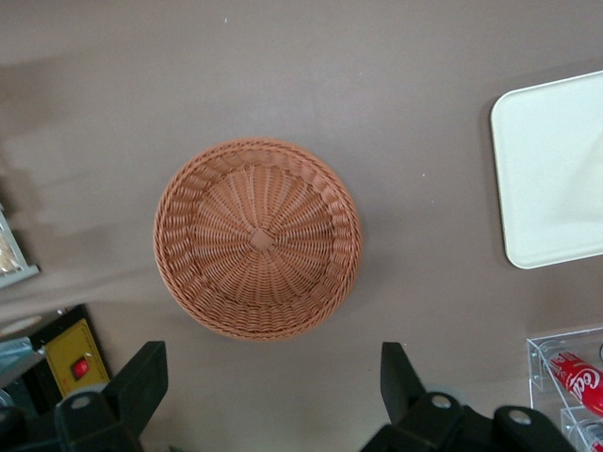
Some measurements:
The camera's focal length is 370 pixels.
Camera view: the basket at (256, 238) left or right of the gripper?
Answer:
left
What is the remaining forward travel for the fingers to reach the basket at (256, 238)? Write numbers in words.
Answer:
fifteen inches
